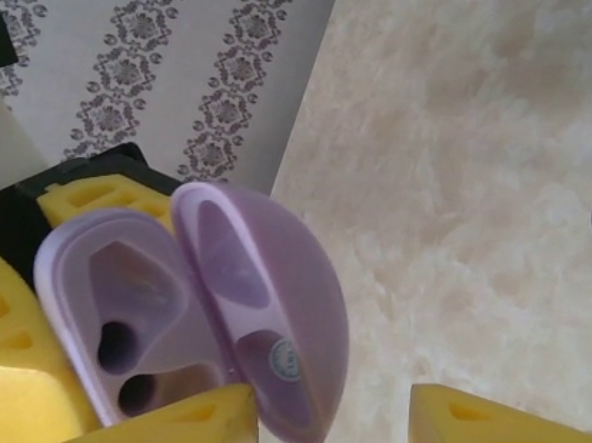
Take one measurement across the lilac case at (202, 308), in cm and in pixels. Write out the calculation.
True span ~ 4.8 cm
Edges: (36, 288), (347, 326)
Apparent span = sqrt((347 - 36)**2 + (326 - 288)**2) = 313 px
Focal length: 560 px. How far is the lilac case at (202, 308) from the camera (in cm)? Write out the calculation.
Distance = focal length * true span / apparent span = 560 * 4.8 / 313 = 8.6 cm
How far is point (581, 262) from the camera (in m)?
0.297
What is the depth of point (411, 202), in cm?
44.6
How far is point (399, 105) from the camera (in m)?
0.504
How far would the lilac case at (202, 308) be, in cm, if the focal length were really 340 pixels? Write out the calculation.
Distance = focal length * true span / apparent span = 340 * 4.8 / 313 = 5.2 cm
